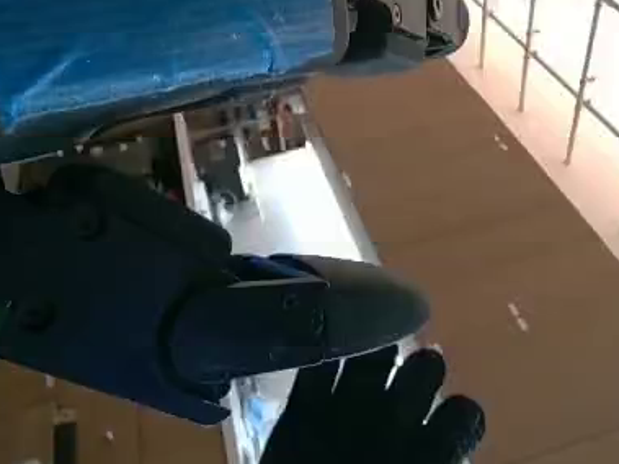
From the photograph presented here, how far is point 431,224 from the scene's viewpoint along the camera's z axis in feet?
8.570

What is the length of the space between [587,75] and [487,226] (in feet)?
3.762

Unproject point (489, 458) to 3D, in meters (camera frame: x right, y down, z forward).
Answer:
(0.524, 0.657, 1.869)

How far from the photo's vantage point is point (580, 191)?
3.034 m

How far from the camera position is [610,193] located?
3.011 metres

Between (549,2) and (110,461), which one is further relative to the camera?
(549,2)

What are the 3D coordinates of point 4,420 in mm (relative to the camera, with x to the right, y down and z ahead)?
(-882, 544, 1937)

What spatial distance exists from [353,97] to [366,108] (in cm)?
13.6

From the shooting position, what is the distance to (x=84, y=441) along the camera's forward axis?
6.938ft

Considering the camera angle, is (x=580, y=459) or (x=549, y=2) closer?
(x=580, y=459)

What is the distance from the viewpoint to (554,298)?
2250mm

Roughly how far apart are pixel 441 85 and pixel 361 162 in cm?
76.2

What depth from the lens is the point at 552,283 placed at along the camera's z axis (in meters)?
2.301

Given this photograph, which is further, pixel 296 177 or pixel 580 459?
pixel 296 177

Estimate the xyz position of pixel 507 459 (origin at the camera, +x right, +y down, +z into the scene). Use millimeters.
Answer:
(574, 659, 1856)

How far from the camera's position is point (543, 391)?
1992 millimetres

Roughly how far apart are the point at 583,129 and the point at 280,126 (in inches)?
64.17

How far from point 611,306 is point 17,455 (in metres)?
1.921

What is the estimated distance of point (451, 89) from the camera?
131.74 inches

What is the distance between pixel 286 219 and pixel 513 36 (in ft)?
5.570

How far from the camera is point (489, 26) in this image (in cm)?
380.3
